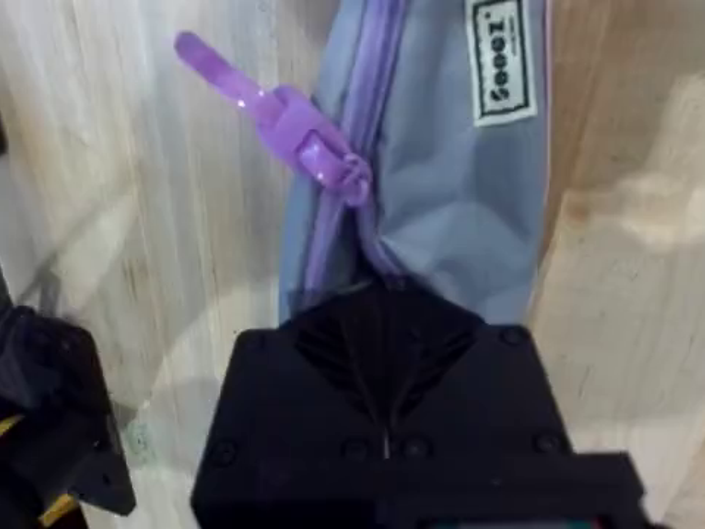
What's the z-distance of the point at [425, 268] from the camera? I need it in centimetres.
19.4 centimetres.
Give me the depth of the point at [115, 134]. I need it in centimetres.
29.8 centimetres.
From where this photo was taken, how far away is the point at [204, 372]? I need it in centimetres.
36.8 centimetres.
